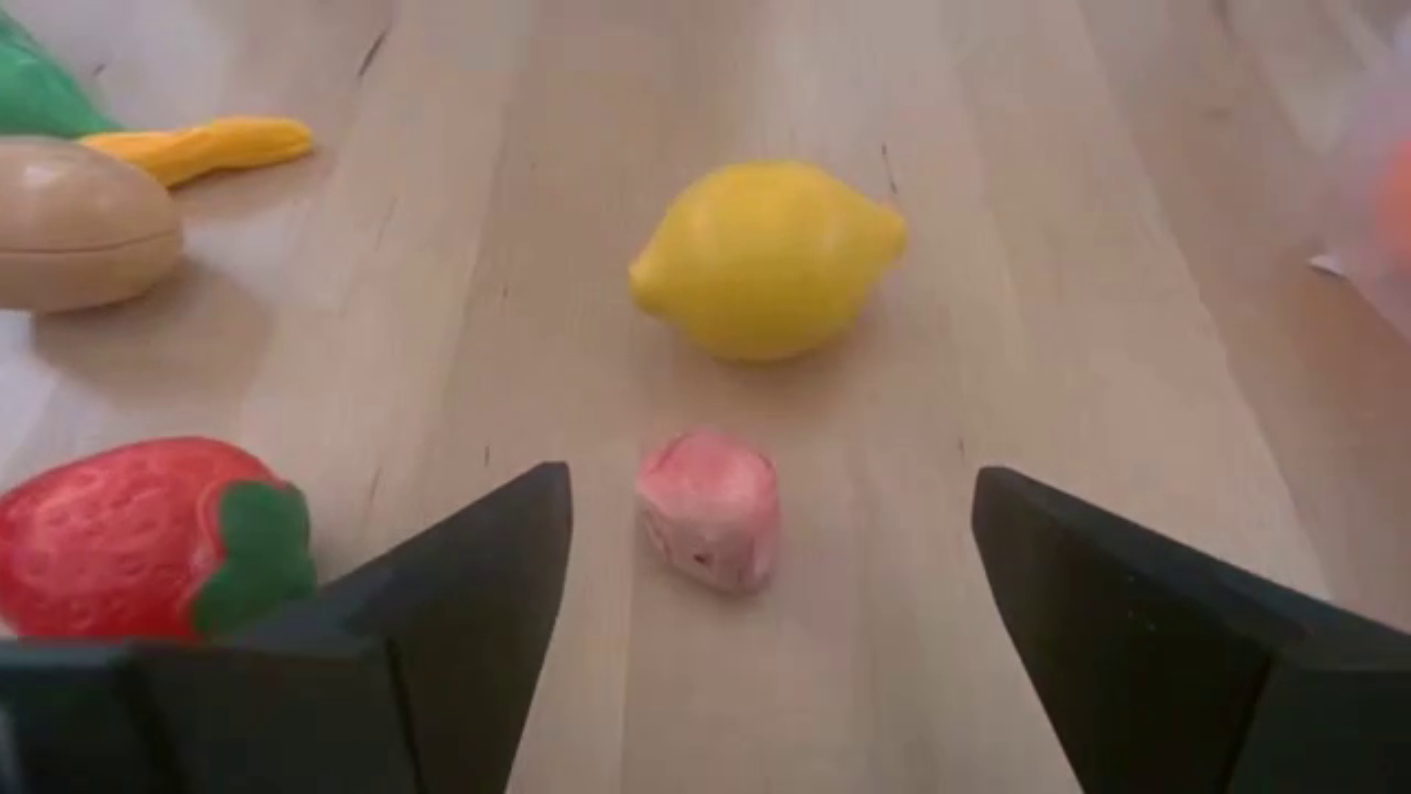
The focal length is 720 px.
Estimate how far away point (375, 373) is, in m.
0.173
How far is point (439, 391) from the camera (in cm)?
17.0
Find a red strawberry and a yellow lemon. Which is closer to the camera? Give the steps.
Red strawberry: at (155, 532), depth ~ 11.0 cm
Yellow lemon: at (761, 263), depth ~ 14.4 cm
Comparison: 11.0 < 14.4
Closer to the camera: red strawberry
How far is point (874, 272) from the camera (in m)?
0.157
